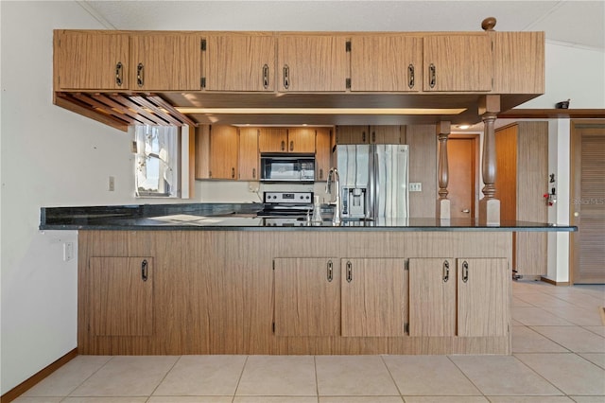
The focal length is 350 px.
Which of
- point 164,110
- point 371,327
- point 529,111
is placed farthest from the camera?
point 529,111

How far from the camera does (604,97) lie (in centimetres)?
407

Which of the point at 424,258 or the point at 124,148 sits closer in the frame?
the point at 424,258

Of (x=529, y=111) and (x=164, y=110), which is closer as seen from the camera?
(x=164, y=110)

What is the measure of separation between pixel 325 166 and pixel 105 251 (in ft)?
11.3

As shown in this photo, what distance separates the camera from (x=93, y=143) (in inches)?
103

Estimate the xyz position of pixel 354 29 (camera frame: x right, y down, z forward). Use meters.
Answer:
(0.47, -1.54, 3.19)

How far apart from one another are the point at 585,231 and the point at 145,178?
543 cm

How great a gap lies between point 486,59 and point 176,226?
237cm

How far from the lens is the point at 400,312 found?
235 cm

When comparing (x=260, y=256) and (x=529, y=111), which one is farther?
(x=529, y=111)

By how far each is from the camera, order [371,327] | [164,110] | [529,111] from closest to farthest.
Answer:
[371,327]
[164,110]
[529,111]

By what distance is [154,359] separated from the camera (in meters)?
2.31

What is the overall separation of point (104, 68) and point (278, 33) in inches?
45.9

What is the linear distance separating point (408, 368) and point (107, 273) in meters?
2.03

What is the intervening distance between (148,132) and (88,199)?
1568mm

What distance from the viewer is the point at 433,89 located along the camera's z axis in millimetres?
2428

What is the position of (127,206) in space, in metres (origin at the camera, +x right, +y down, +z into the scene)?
(-1.52, 0.05, 3.08)

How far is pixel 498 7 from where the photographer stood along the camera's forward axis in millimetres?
2855

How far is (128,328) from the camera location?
234cm

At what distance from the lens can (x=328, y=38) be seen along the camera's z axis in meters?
2.42

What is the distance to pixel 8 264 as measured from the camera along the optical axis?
1849 millimetres

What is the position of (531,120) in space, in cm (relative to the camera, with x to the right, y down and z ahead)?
(302, -106, 467)
